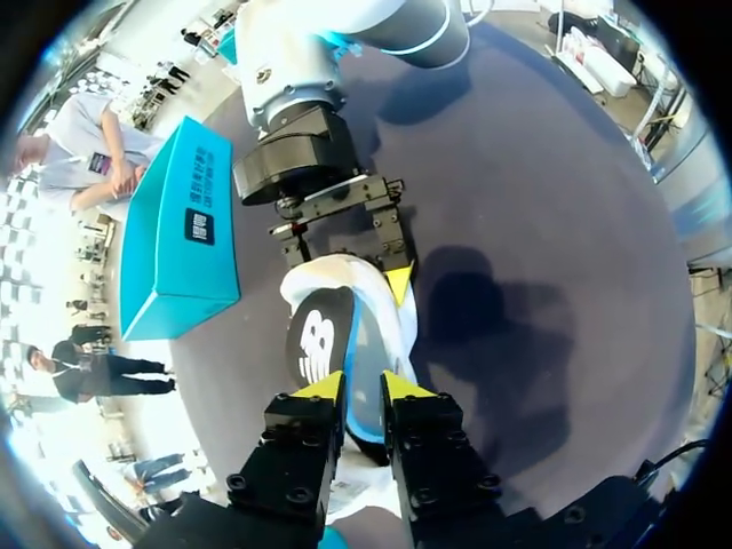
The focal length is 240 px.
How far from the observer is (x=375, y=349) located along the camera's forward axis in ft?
0.492

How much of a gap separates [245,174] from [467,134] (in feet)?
0.821

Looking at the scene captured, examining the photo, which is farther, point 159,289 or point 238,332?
point 238,332

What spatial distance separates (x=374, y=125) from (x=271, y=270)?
0.245 meters

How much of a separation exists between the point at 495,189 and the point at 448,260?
9.6 centimetres

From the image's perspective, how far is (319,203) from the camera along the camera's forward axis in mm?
188

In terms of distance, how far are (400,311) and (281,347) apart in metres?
0.176

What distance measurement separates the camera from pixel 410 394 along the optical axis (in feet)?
0.300

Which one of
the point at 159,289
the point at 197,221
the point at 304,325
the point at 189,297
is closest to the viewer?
the point at 304,325

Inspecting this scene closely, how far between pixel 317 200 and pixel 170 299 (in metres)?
0.225

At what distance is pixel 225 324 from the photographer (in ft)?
1.121

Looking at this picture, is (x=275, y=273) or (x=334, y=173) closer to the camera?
(x=334, y=173)

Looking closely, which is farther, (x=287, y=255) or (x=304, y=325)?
(x=287, y=255)

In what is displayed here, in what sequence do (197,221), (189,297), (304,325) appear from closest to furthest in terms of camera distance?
1. (304,325)
2. (189,297)
3. (197,221)

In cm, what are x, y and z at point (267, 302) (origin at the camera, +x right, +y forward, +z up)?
(-13.2, 31.0, -3.1)

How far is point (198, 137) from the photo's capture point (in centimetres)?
31.8

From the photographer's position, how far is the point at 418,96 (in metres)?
0.263

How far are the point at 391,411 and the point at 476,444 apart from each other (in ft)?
0.647

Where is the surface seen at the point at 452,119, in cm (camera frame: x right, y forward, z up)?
(11.1, 24.3, 20.3)

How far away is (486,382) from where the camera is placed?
20.1 cm

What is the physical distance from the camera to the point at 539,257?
0.195m

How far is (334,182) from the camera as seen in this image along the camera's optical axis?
0.584 feet

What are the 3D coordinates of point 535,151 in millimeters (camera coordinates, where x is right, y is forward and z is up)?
(201, 200, 151)
